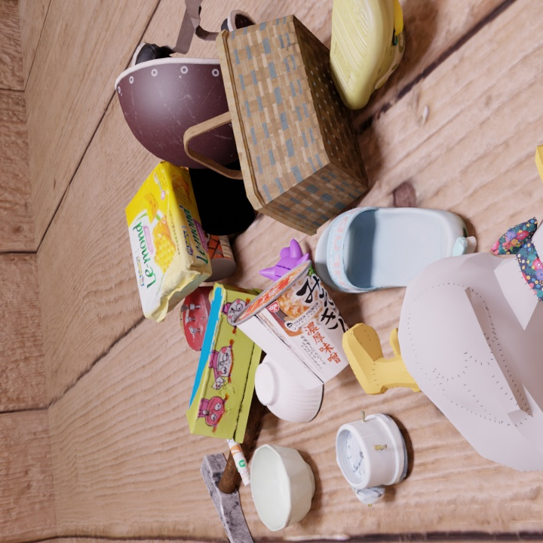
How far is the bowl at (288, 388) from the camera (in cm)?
97.6
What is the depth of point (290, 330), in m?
0.791
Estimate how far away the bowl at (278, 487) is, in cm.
97.1
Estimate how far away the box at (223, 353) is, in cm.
104.3
